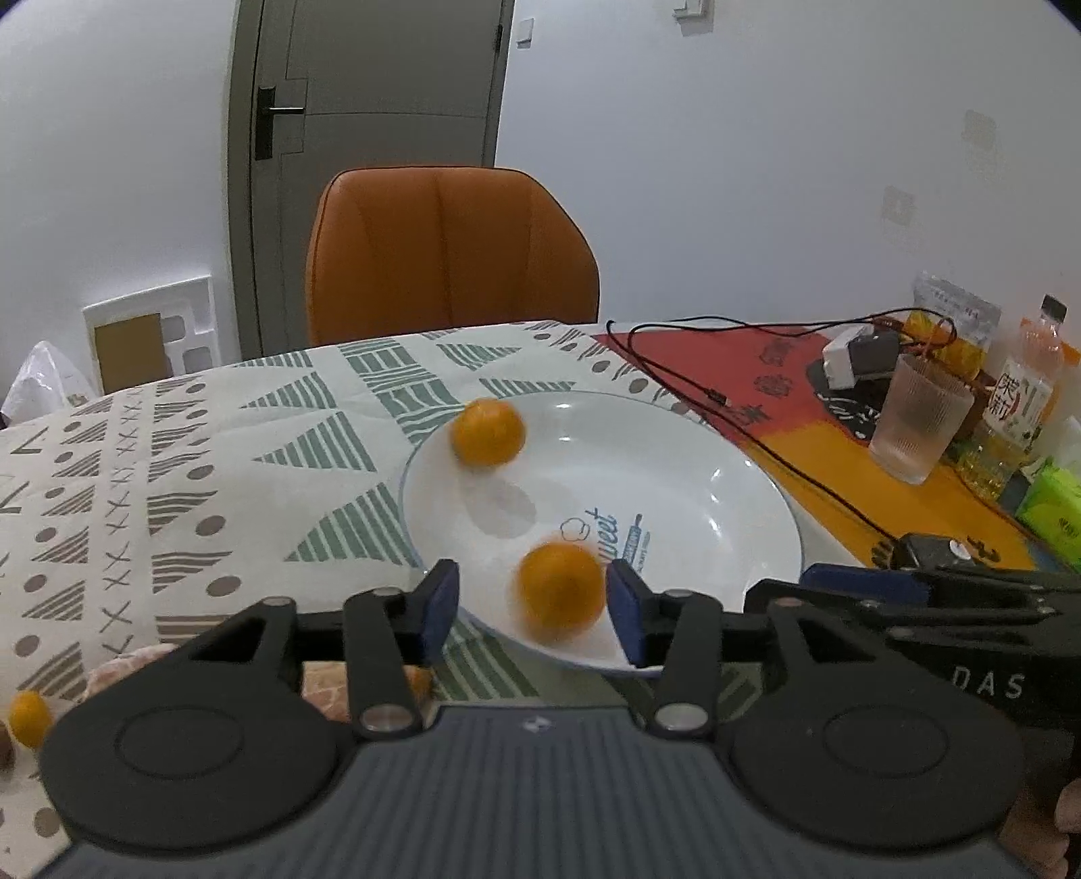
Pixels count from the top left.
Q1. If you number the objects in this photo along a horizontal line so that the plastic cup gets a larger number than the large orange near (490, 429), do you start counting from the right or left?
A1. left

Q2. Seen by the camera, which item is not farther right, the plastic cup or the large orange near (490, 429)?
A2. the large orange

